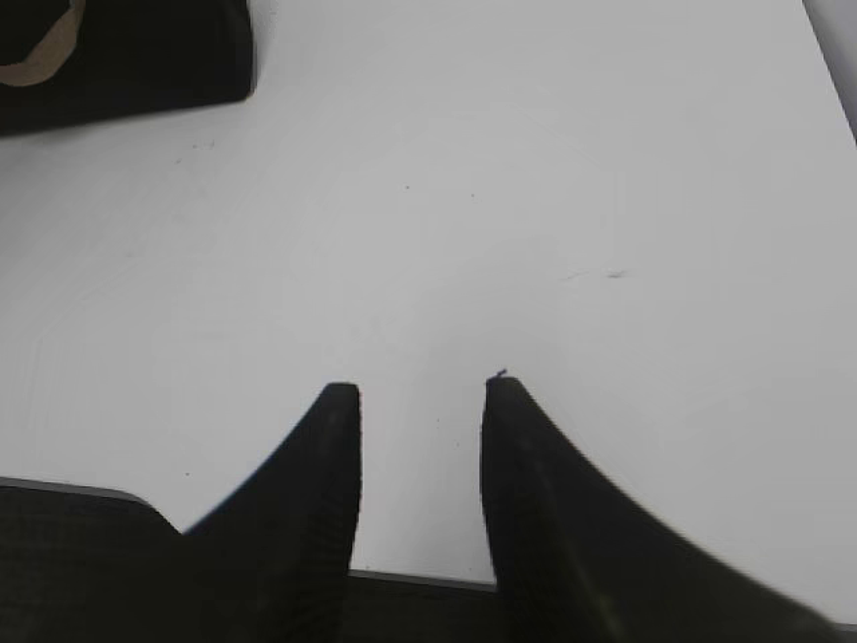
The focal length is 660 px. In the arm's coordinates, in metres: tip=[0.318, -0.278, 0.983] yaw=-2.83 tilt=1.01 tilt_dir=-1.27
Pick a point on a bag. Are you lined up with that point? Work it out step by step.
Bag: at (82, 60)
Where the gripper would land if lowered vertically: (413, 614)
Gap right in the image ≈ -0.210 m
Gap up in the image ≈ 0.317 m
Image right, in the arm's axes = (cos(yaw), sin(yaw)) = (cos(-2.83), sin(-2.83)) = (-0.952, -0.307)
Image up, in the arm's axes = (-sin(yaw), cos(yaw)) = (0.307, -0.952)
Move = gap right × image right + gap up × image up = -0.210 × (-0.952, -0.307) + 0.317 × (0.307, -0.952) = (0.297, -0.237) m
New position = tip + move = (0.318, -0.278) + (0.297, -0.237) = (0.615, -0.515) m
Length of the move = √(0.297² + (-0.237)²) = 0.380 m
Lined up (within 0.02 m)? 0.380 ≥ 0.02, so no
